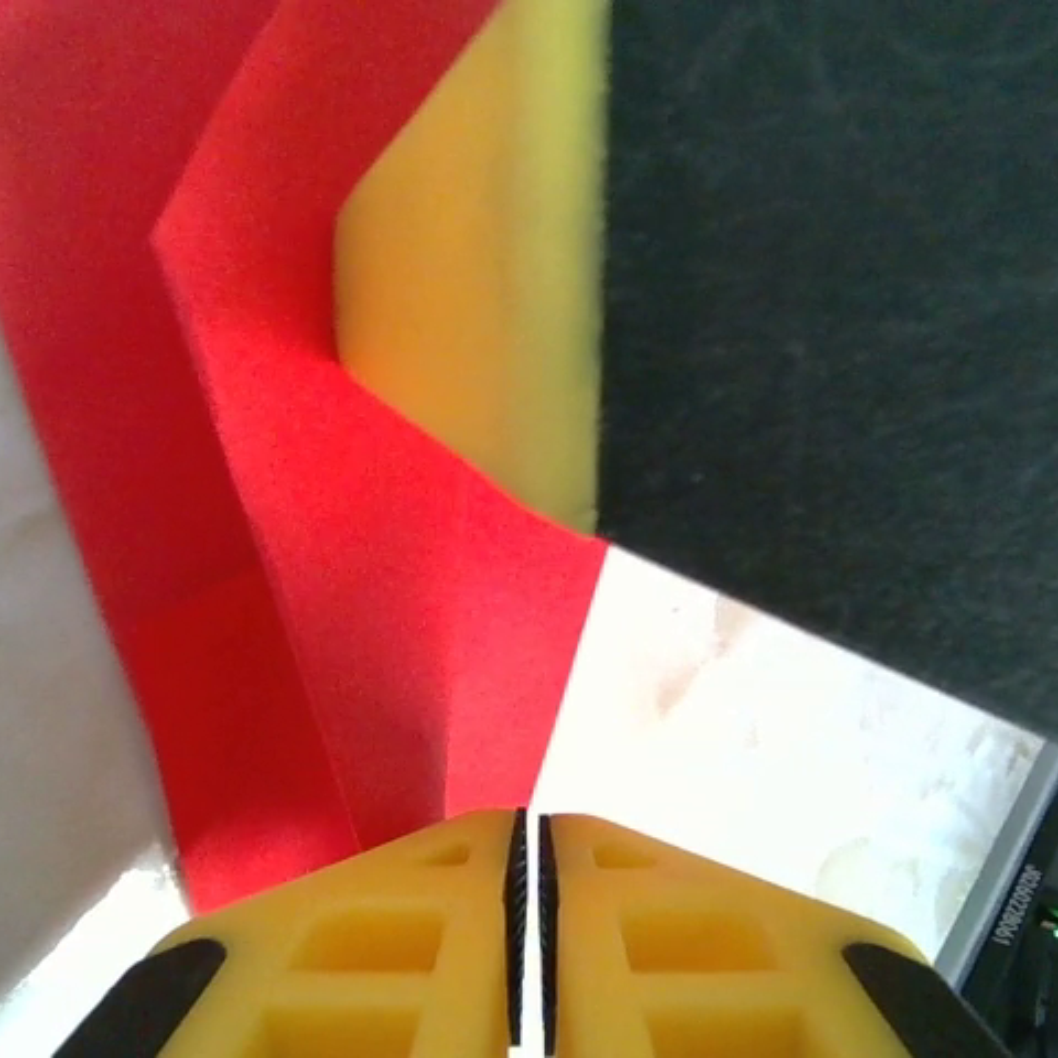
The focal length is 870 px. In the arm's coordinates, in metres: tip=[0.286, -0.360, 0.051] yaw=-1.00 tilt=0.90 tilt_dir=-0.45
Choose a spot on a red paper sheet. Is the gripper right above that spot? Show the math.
Red paper sheet: at (344, 622)
Going straight down, the gripper lands at: (350, 784)
Error right in the picture ≈ -0.001 m
Error up in the picture ≈ 0.022 m
Picture right, in the arm's axes = (cos(yaw), sin(yaw)) = (cos(-1.00), sin(-1.00)) = (0.540, -0.841)
Picture up, in the arm's axes = (-sin(yaw), cos(yaw)) = (0.841, 0.540)
Move = error right * picture right + error up * picture up = -0.001 * (0.540, -0.841) + 0.022 * (0.841, 0.540) = (0.018, 0.013) m
New position = tip + move = (0.286, -0.360) + (0.018, 0.013) = (0.304, -0.347) m
Distance to move = sqrt(0.018^2 + 0.013^2) = 0.022 m
Lined up (within 0.02 m)? 0.022 >= 0.02, so no
